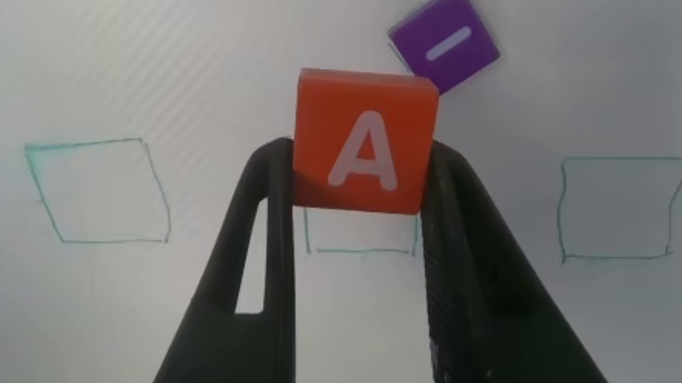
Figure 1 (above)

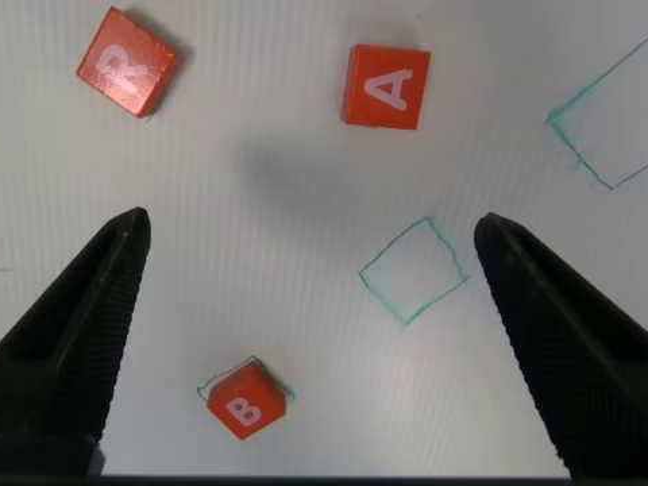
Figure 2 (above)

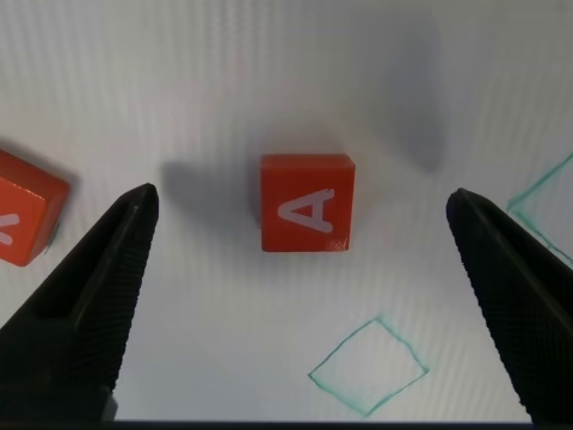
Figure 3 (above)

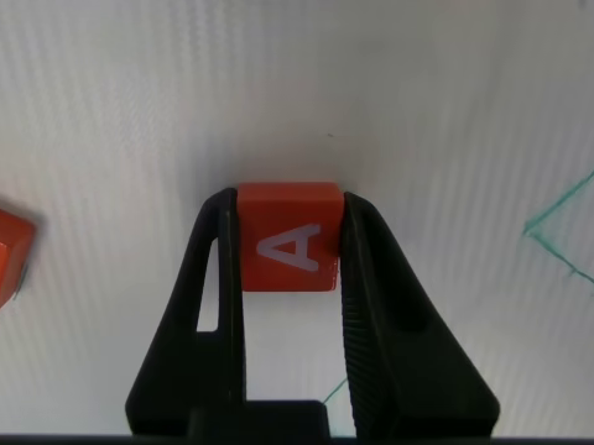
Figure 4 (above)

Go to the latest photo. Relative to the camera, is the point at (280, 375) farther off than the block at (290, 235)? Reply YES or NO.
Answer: YES
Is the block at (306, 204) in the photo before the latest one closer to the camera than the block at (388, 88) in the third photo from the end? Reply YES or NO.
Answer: YES
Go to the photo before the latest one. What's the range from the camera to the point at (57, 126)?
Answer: roughly 0.123 metres
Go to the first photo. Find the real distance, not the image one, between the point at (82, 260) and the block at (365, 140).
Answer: roughly 0.186 metres
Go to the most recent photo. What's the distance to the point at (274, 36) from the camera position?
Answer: roughly 0.105 metres
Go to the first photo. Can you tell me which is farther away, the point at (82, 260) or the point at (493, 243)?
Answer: the point at (82, 260)
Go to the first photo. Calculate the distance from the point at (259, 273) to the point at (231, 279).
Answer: roughly 0.150 metres
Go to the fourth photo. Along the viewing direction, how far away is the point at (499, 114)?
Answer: roughly 0.120 metres
